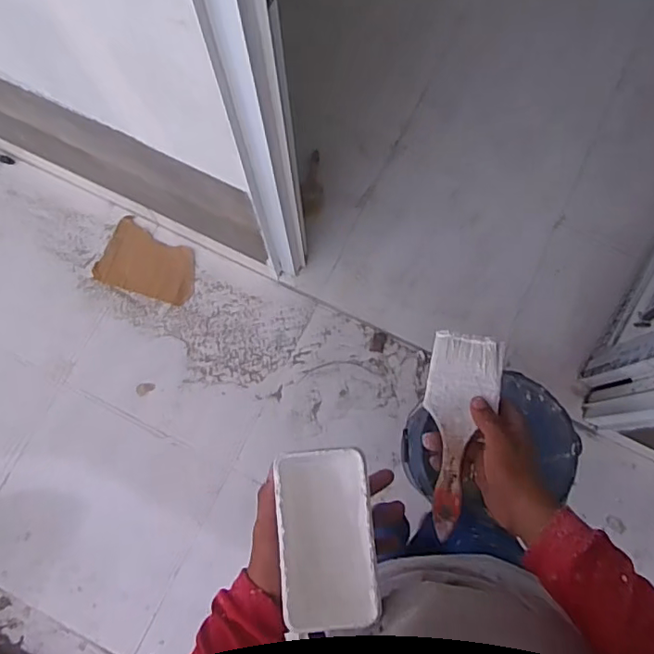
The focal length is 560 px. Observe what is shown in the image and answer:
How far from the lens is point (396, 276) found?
1.509 metres

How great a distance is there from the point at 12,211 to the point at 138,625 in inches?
46.34

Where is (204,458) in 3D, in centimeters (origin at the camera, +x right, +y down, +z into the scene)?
(-32.2, 34.3, 146.2)

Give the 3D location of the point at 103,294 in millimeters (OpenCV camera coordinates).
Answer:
(-621, -91, 1551)

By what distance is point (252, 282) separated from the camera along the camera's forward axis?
1534mm

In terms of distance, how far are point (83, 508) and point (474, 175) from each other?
4.546 feet

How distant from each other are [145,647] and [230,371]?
69.9cm

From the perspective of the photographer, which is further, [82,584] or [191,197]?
[82,584]

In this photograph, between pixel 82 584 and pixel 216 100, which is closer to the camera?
pixel 216 100

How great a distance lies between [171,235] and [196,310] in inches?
9.46

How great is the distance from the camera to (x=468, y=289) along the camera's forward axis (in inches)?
58.59

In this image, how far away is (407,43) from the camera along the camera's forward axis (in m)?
1.688

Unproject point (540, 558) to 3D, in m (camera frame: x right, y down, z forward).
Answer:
(0.187, 0.203, 0.490)

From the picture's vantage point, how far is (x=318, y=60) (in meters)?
1.601

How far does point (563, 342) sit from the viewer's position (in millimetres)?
1438

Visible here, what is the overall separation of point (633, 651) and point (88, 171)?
4.690 feet

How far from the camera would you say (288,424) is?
146.0cm

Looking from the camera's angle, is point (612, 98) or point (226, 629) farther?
point (612, 98)

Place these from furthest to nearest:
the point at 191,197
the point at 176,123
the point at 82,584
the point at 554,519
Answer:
the point at 82,584 → the point at 191,197 → the point at 176,123 → the point at 554,519

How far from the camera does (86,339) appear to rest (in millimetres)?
1524

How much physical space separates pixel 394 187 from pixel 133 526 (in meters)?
1.131

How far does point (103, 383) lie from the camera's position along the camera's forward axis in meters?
1.495

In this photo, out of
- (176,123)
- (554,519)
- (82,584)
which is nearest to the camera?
(554,519)
